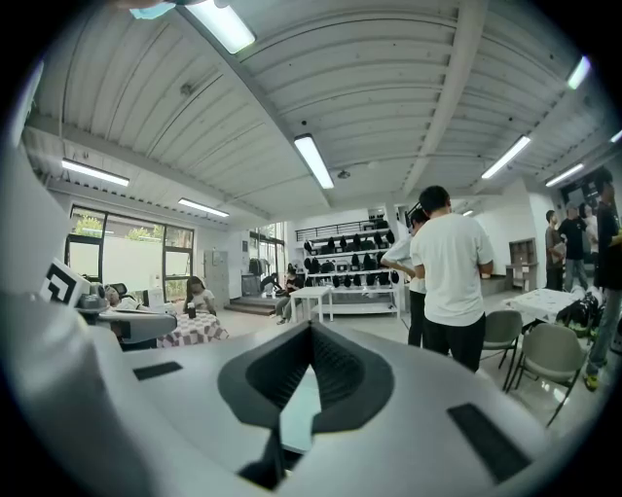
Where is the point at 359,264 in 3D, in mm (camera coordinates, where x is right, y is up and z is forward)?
(1050, -337, 3056)

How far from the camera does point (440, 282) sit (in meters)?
0.661

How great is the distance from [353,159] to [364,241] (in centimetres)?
168.0

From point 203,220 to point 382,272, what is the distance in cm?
513.0

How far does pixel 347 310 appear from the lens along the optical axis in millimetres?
3168

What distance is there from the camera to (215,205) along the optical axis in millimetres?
3120

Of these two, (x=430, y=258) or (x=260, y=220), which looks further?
(x=260, y=220)

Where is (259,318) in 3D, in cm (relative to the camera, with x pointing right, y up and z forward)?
(-126.0, -170.8, 327.0)

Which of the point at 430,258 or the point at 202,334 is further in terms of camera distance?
the point at 202,334

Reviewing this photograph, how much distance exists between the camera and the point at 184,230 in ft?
11.693

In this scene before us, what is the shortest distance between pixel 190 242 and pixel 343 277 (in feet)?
14.764

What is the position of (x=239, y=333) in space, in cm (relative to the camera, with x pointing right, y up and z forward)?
(-139.1, -165.2, 246.9)

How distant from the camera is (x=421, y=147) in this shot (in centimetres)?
173.4

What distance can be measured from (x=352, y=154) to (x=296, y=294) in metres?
2.544

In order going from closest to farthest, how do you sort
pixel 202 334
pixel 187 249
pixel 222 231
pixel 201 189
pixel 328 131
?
pixel 202 334 < pixel 328 131 < pixel 201 189 < pixel 187 249 < pixel 222 231

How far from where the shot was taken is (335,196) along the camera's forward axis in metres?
3.620

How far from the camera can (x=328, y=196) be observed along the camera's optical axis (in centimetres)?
358.1

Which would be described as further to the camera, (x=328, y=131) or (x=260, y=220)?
(x=260, y=220)

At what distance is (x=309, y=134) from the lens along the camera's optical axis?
4.345ft

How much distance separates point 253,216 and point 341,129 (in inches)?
135.26

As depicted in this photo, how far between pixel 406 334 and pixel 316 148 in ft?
9.808

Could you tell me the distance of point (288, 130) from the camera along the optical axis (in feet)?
5.017

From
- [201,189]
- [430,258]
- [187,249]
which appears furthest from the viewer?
[187,249]
